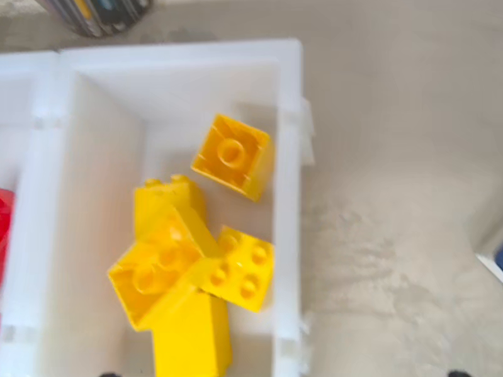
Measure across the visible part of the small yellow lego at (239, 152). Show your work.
Actual size ~ 3.2 cm
Endpoints: (224, 184), (252, 127)
Apparent size = sqrt((252 - 224)**2 + (184 - 127)**2) = 64 px
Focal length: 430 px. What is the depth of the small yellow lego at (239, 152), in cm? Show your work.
Distance = focal length * actual size / apparent size = 430 * 3.2 / 64 = 21.5 cm
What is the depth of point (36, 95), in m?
0.207
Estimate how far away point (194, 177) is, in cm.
26.6
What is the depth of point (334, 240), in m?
0.250
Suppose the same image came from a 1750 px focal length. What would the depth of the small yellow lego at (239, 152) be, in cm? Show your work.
Distance = focal length * actual size / apparent size = 1750 * 3.2 / 64 = 87.5 cm
